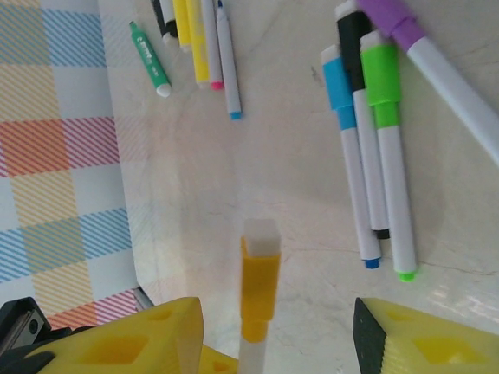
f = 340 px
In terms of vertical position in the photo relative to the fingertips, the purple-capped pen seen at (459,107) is further up.
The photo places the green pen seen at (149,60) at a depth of 36.6 cm.
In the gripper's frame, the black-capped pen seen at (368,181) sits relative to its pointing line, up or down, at 0.2 cm up.
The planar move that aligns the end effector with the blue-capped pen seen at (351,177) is 3.8 cm to the right and 0.0 cm up.
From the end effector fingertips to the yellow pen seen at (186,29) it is 26.1 cm.
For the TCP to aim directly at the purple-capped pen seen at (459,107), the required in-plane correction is 6.8 cm to the right and 4.3 cm up.
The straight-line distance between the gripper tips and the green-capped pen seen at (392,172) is 9.4 cm.
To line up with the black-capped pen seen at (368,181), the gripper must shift right.
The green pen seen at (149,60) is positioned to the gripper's left.
